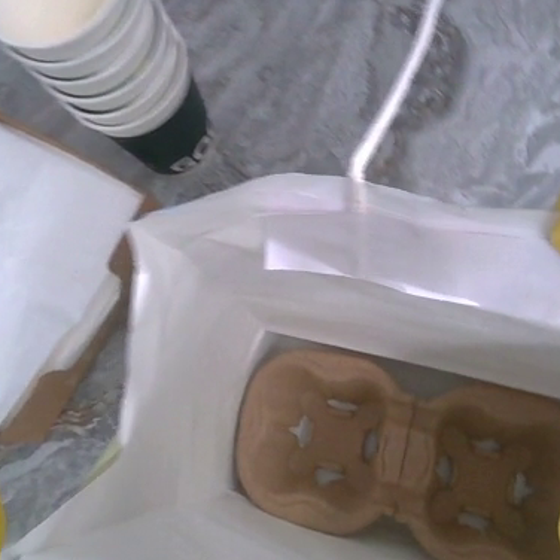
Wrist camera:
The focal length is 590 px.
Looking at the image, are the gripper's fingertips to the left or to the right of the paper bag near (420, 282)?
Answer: Left.
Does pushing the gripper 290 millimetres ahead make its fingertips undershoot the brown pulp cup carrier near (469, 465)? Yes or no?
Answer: No.
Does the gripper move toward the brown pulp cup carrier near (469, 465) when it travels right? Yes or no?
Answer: Yes.
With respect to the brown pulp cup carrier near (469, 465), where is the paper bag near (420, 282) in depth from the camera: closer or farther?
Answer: Closer.
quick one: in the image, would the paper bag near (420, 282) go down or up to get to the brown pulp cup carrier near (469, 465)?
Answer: Down.
